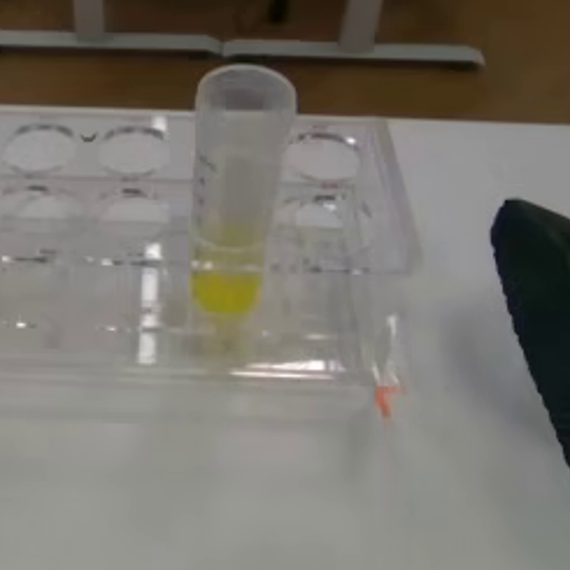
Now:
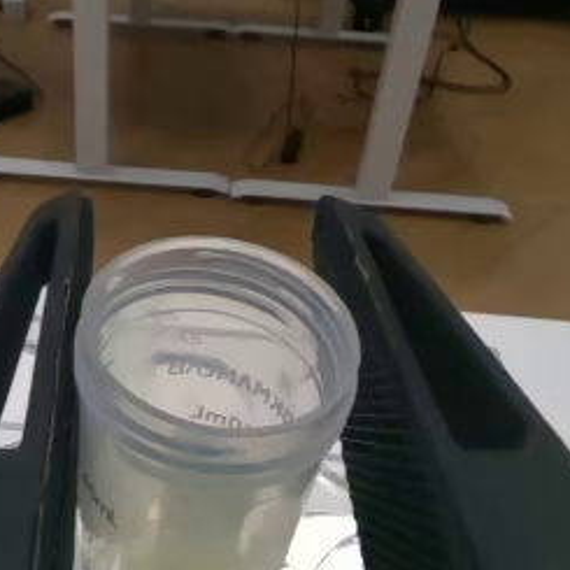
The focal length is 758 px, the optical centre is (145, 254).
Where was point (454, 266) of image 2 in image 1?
[430, 112]
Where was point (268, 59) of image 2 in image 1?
out of view
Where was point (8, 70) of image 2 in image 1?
out of view
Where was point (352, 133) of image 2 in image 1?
out of view
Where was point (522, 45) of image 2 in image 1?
out of view
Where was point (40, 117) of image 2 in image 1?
out of view
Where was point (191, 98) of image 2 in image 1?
out of view
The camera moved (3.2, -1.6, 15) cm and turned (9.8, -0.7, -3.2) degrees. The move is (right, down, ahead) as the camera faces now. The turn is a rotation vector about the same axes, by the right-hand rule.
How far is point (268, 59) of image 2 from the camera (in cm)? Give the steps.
Match in image 1: out of view, so can't triangulate
Estimated depth: about 225.6 cm
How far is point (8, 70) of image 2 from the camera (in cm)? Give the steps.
Match in image 1: out of view, so can't triangulate
Estimated depth: about 213.5 cm
